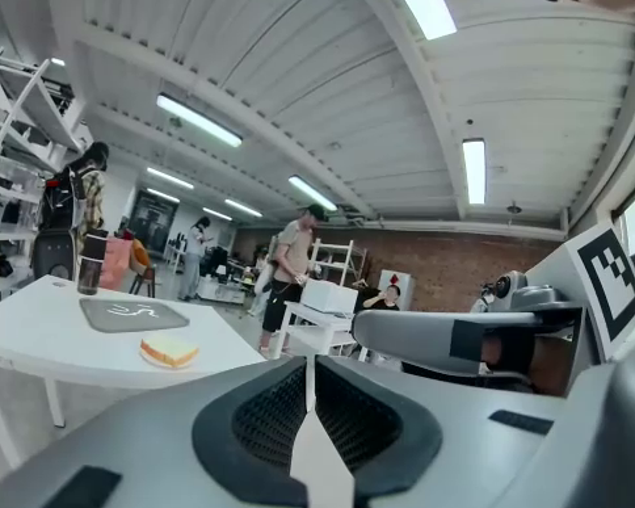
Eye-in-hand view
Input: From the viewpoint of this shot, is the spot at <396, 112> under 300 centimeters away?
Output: yes
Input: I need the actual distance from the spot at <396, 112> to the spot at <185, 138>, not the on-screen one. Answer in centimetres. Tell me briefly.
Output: Roughly 369 centimeters.
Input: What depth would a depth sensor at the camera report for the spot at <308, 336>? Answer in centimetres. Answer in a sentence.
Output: I'd estimate 167 centimeters.
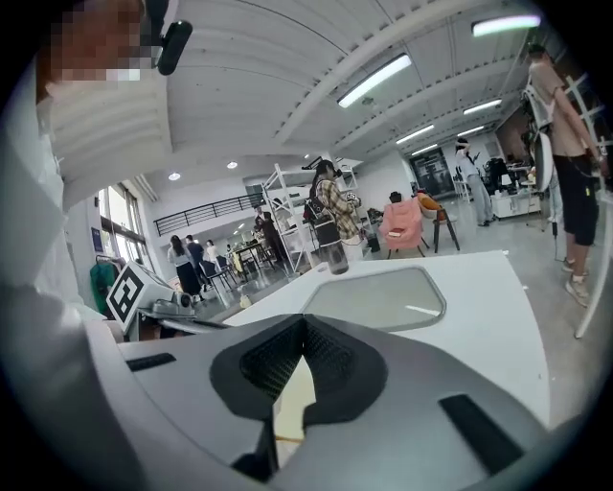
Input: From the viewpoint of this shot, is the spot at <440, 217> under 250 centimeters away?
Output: yes
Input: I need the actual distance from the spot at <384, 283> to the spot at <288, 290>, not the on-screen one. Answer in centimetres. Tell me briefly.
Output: Roughly 41 centimeters.
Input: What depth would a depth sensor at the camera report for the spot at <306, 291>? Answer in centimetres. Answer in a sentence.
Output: I'd estimate 58 centimeters.
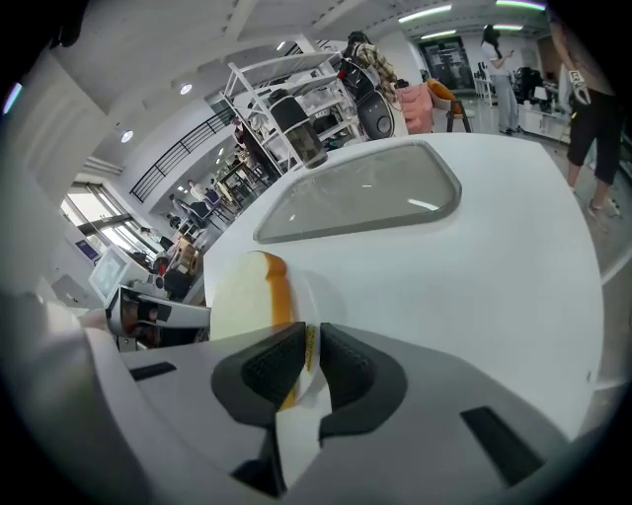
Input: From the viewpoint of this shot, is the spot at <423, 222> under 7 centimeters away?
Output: no
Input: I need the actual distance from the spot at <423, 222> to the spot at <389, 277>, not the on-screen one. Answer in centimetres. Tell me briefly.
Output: Roughly 7 centimeters.
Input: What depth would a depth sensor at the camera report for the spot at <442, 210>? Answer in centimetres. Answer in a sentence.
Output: I'd estimate 13 centimeters.
